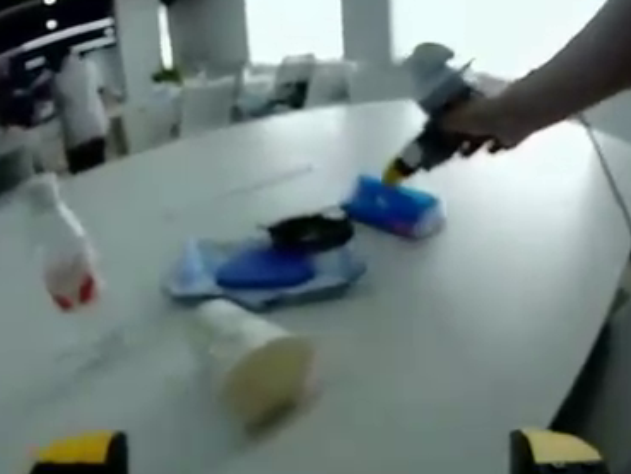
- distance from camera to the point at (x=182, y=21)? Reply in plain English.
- Depth: 4.90m.
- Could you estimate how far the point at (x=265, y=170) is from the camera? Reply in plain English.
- 0.73m or so.
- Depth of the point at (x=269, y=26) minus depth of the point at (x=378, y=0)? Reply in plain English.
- 1.15m.
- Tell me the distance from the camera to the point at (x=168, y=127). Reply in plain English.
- Its depth is about 2.93m.
